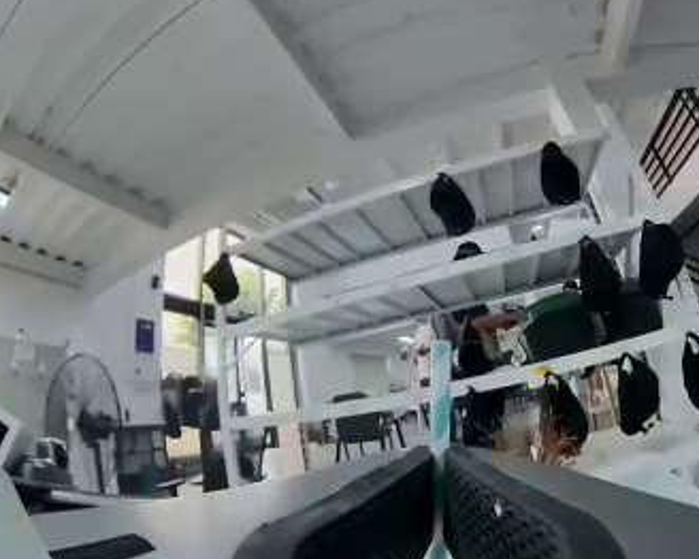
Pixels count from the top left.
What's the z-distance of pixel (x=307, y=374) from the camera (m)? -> 7.03m
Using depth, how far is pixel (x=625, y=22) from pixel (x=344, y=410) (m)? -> 2.58m
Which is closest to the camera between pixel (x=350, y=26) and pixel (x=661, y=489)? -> pixel (x=661, y=489)
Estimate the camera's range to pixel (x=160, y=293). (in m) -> 4.65m
